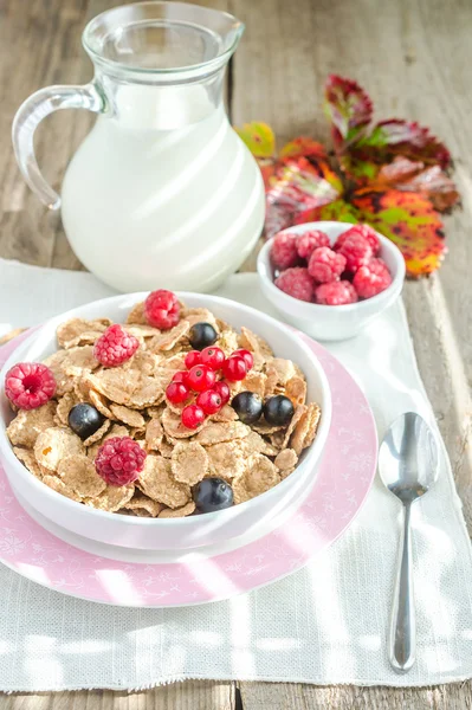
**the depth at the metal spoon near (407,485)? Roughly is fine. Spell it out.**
fifty-six centimetres

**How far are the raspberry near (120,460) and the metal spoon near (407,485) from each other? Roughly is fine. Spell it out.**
fourteen centimetres

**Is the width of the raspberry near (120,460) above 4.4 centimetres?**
nope

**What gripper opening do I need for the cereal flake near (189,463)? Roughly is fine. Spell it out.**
two centimetres

